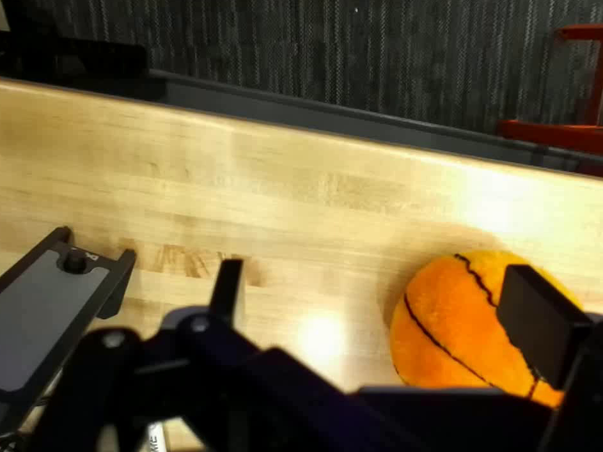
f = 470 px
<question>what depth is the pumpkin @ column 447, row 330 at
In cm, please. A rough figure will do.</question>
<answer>About 33 cm</answer>
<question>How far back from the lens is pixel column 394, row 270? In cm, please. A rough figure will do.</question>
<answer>About 40 cm</answer>
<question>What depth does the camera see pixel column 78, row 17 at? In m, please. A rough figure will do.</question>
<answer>About 1.48 m</answer>
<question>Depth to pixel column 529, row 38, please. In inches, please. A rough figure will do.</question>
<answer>About 60 in</answer>
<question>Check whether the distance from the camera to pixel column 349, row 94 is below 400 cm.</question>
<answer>Yes</answer>
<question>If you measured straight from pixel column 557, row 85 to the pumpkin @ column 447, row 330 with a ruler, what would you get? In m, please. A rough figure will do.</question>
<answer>About 1.56 m</answer>
